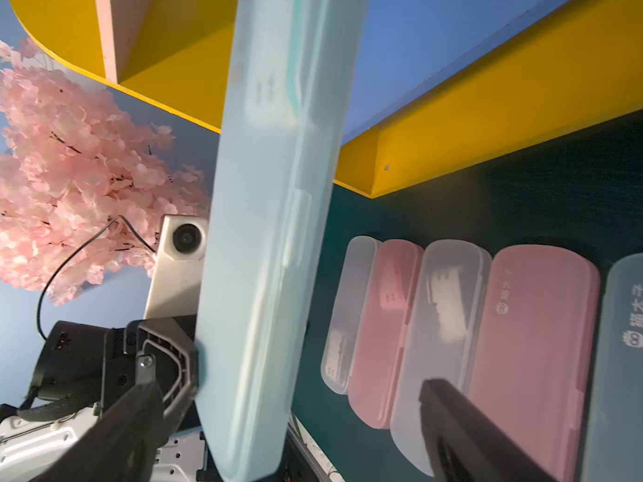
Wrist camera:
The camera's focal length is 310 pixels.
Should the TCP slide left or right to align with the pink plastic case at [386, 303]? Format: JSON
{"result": "right"}
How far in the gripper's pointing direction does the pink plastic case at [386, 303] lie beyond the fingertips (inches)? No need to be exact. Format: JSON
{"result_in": 10}
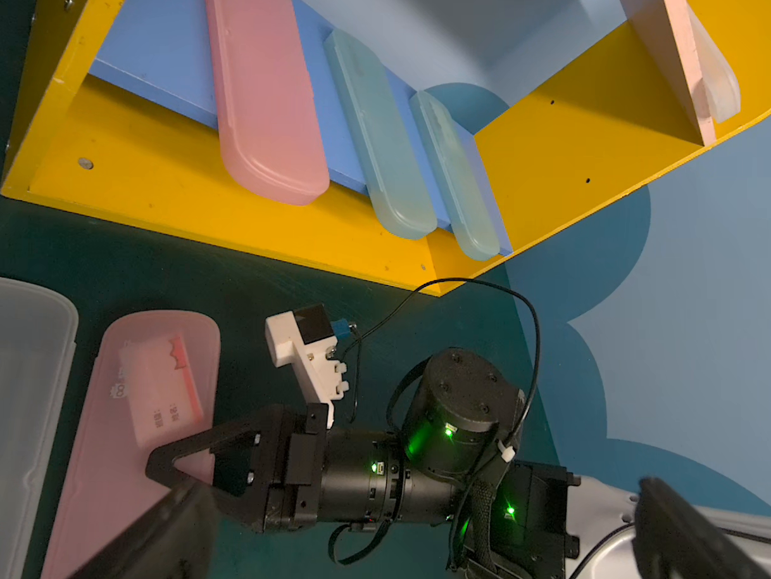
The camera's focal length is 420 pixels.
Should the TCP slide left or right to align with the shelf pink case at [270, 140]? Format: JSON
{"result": "left"}
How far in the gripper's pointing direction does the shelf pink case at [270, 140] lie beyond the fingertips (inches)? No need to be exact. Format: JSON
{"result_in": 8}
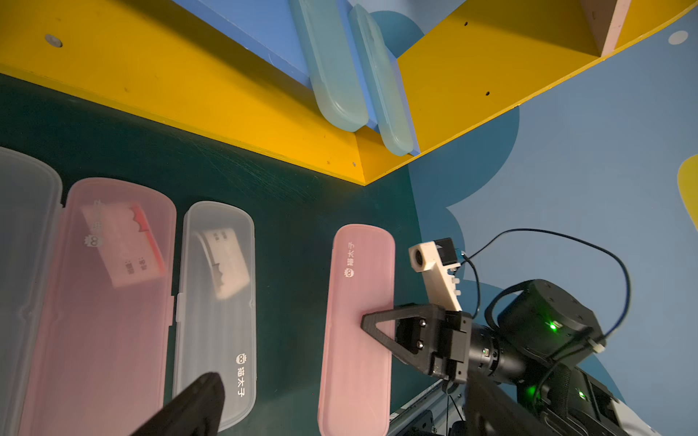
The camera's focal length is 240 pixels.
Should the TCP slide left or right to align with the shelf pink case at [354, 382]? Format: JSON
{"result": "right"}
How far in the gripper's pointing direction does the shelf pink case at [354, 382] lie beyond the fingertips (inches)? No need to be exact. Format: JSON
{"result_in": 4}
